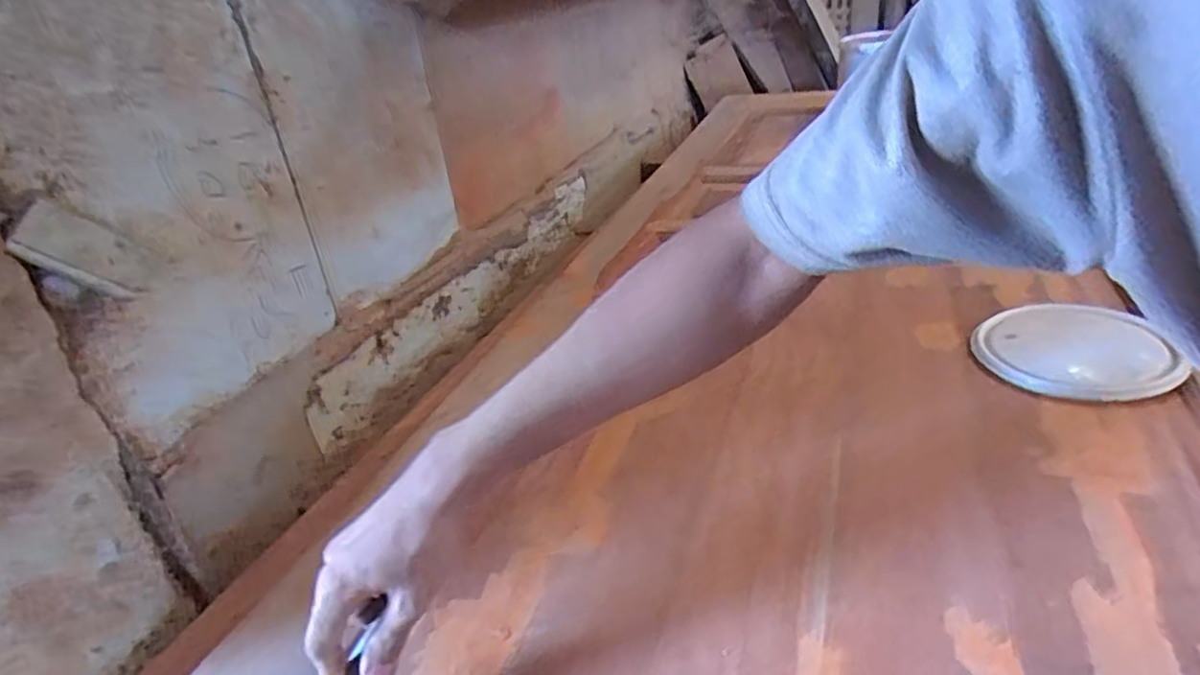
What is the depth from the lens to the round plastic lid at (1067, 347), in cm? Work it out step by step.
Edge pixels: (969, 340), (1190, 365)
Real span across the view ≈ 22.3 cm
Apparent span = √((1190 - 969)² + (365 - 340)²) = 222 px
Focal length ≈ 660 px
Depth = focal length · real span / apparent span = 660 · 22.3 / 222 = 66.3 cm
